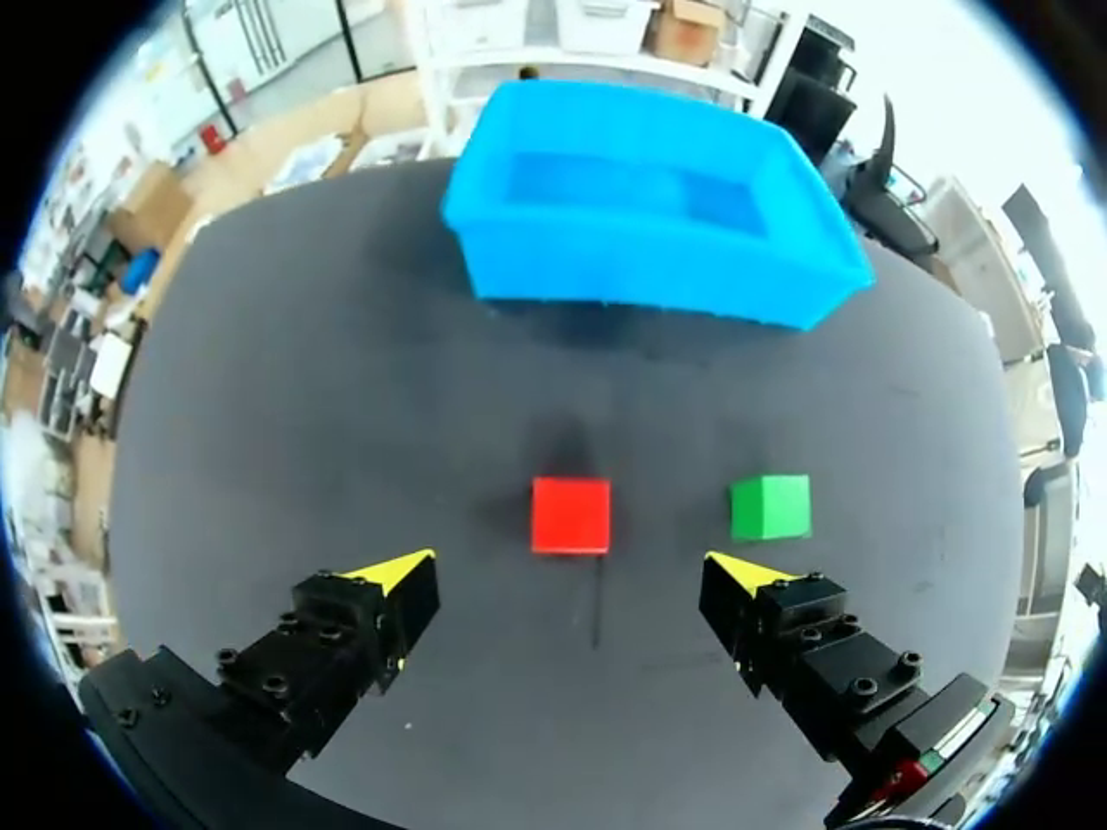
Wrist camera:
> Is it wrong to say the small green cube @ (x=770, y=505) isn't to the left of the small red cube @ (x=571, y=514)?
no
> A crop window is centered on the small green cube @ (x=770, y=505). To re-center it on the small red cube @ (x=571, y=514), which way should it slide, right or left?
left
